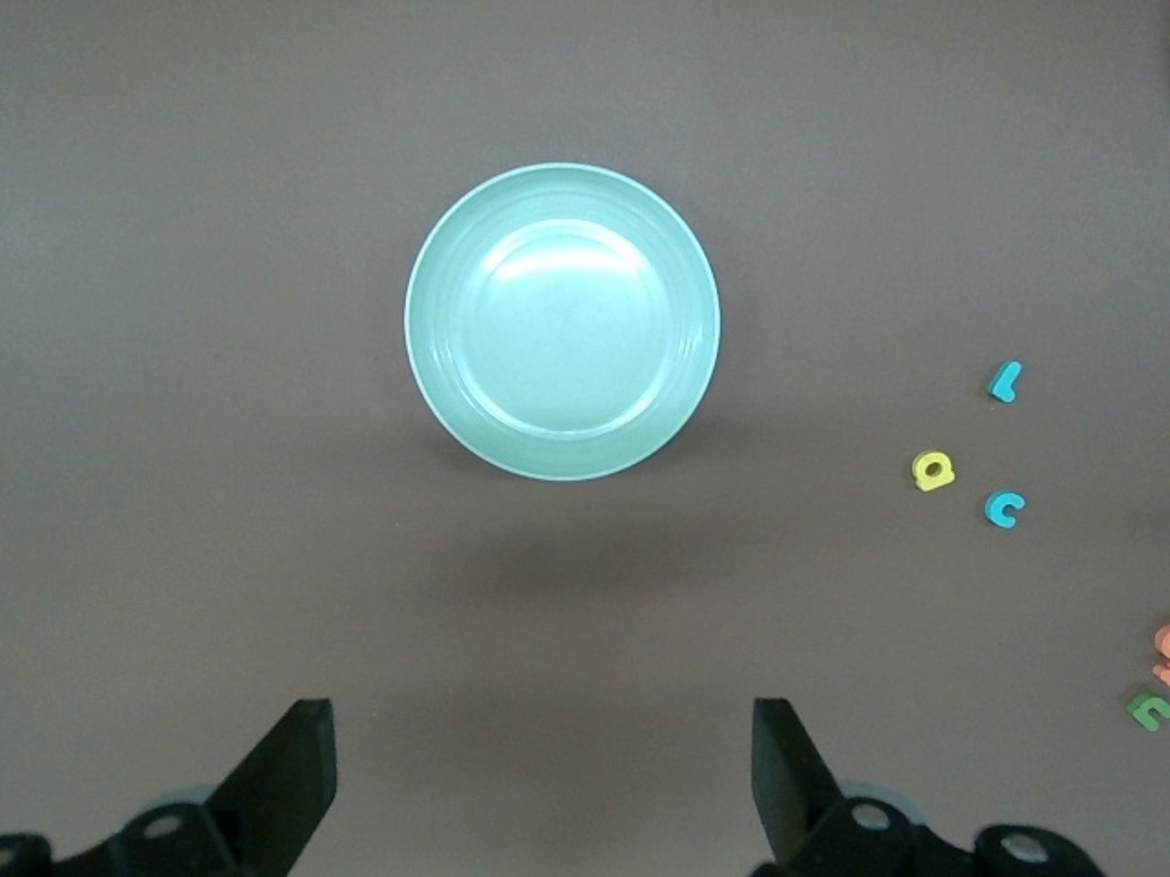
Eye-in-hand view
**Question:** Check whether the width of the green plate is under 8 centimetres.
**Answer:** No.

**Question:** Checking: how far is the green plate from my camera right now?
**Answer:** Approximately 46.3 centimetres.

